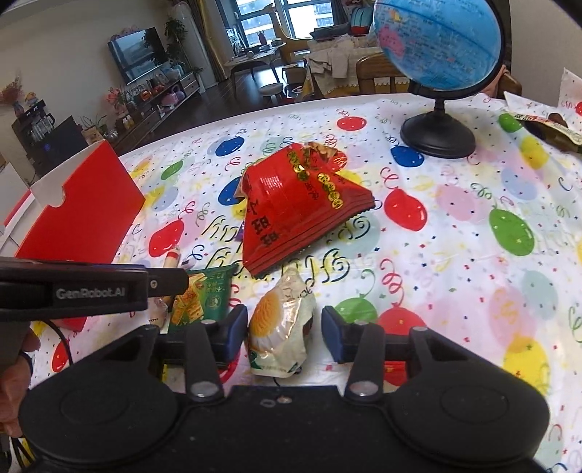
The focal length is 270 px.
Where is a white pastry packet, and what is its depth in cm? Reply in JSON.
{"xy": [280, 327], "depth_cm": 12.4}
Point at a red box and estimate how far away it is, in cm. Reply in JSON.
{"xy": [85, 214], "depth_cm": 23.4}
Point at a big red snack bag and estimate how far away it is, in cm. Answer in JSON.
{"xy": [294, 204], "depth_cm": 18.0}
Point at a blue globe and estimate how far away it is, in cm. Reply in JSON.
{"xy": [436, 40], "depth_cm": 14.6}
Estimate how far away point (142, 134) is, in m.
2.513
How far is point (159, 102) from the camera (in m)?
2.838
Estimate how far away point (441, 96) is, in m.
0.221
